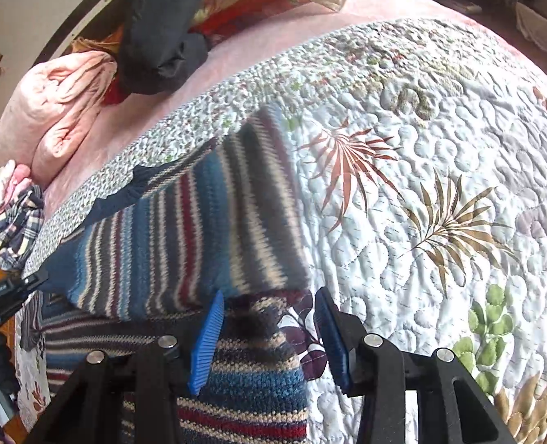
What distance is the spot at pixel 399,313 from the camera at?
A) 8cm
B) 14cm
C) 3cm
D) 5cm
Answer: B
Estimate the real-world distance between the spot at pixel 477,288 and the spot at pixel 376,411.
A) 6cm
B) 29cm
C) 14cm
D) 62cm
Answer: C
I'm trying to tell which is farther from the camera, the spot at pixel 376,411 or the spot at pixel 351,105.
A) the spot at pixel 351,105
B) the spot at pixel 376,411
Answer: A
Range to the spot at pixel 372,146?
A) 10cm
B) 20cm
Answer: B
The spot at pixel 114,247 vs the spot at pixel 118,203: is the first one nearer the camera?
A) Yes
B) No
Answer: A
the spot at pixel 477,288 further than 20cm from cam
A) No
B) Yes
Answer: A
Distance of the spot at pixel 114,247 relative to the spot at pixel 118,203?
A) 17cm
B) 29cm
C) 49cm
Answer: A
